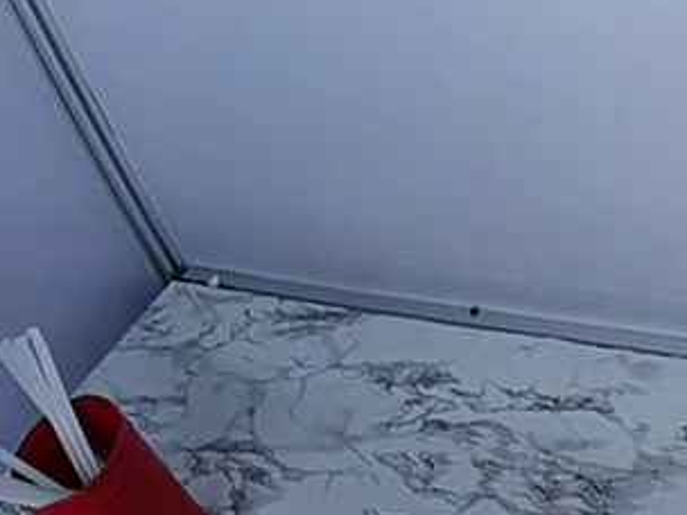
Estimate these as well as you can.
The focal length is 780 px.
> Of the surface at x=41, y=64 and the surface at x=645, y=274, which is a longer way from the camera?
The surface at x=41, y=64
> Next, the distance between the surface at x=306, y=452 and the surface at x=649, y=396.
29.9 centimeters
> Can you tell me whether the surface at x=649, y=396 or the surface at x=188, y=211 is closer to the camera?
The surface at x=649, y=396
